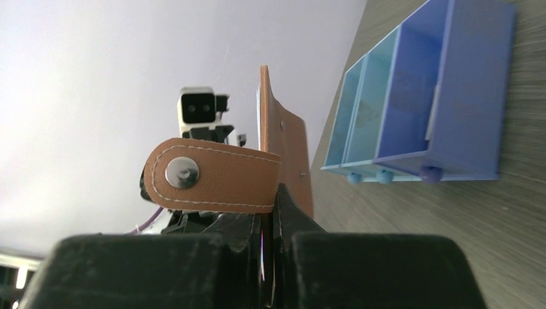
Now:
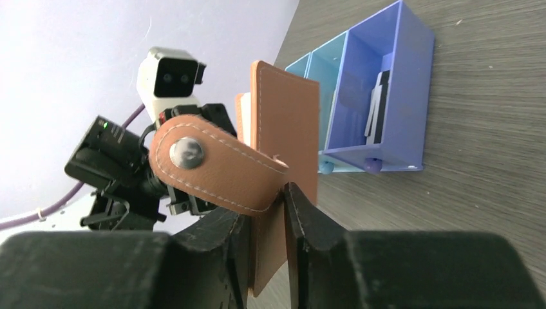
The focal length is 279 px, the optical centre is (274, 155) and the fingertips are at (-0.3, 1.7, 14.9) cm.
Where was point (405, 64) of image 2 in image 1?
[465, 53]
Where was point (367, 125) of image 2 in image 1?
[429, 128]
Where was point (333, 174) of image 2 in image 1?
[396, 183]
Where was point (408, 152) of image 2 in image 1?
[474, 159]
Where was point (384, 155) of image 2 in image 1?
[441, 163]
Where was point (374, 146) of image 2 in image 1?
[421, 153]
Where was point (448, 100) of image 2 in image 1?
[533, 89]
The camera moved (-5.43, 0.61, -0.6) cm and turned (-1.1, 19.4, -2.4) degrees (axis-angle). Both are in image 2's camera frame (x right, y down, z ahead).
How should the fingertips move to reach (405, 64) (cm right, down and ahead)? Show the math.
Match in image 1: (465, 53)
Lens distortion: small
Corrected for the turn = (465, 53) rotated by (1.1, -19.4, 2.4) degrees = (353, 68)
Parallax in x = 353 - 405 = -52 px
Pixels from centre = 353 - 274 = 79 px
Depth = (focal length × move right - pixels from centre × move ahead) / parallax = (279 × (-5.43) - 79 × (-0.6)) / (-52) = (-1514.97 - (-47.4)) / (-52) = -1467.57 / (-52) = 28.2 cm
Right of the camera ≈ 13.3 cm
Down from the camera ≈ -9.3 cm
From the fingertips = (right, down, depth) - fingertips = (13.3, -9.3, 28.2) - (-0.3, 1.7, 14.9) = (13.6, -11.0, 13.3) cm
Would the fingertips close on that exact spot? no
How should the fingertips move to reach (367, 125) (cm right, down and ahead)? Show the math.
Match in image 1: (429, 128)
Lens distortion: small
Corrected for the turn = (429, 128) rotated by (1.1, -19.4, 2.4) degrees = (323, 130)
Parallax in x = 323 - 367 = -44 px
Pixels from centre = 323 - 274 = 49 px
Depth = (focal length × move right - pixels from centre × move ahead) / parallax = (279 × (-5.43) - 49 × (-0.6)) / (-44) = (-1514.97 - (-29.4)) / (-44) = -1485.57 / (-44) = 33.8 cm
Right of the camera = (x - centre x) × depth / focal length = (367 - 274) × 33.8 / 279 = 11.3 cm
Down from the camera = (y - centre y) × depth / focal length = (125 - 155) × 33.8 / 279 = -3.6 cm
From the fingertips = (right, down, depth) - fingertips = (11.3, -3.6, 33.8) - (-0.3, 1.7, 14.9) = (11.6, -5.3, 18.9) cm
Would the fingertips close on that exact spot? no
